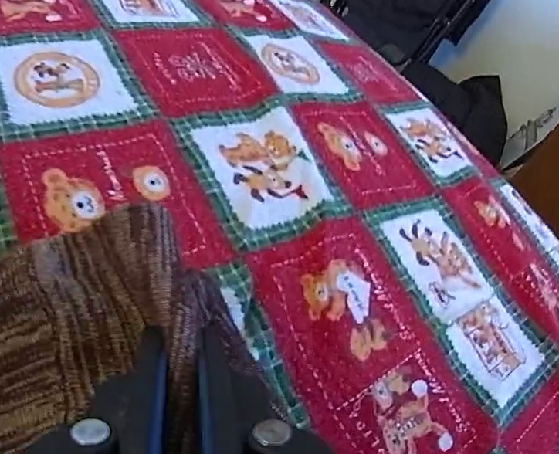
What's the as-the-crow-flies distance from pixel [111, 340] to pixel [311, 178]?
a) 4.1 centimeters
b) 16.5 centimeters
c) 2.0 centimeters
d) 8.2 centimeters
b)
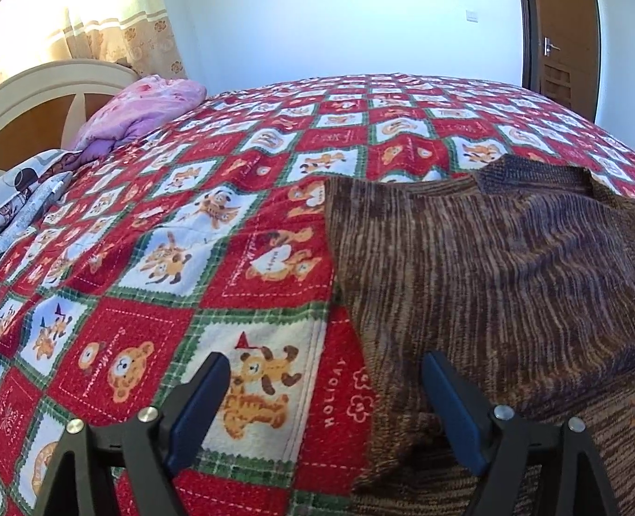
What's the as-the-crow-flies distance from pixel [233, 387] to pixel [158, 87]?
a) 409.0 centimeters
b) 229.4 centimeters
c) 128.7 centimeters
c)
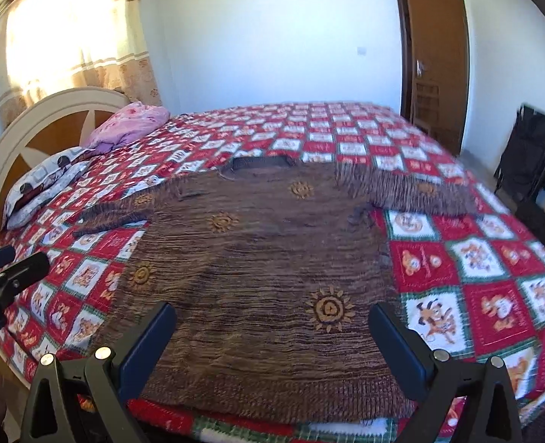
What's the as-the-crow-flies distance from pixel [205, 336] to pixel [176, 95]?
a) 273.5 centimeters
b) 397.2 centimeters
a)
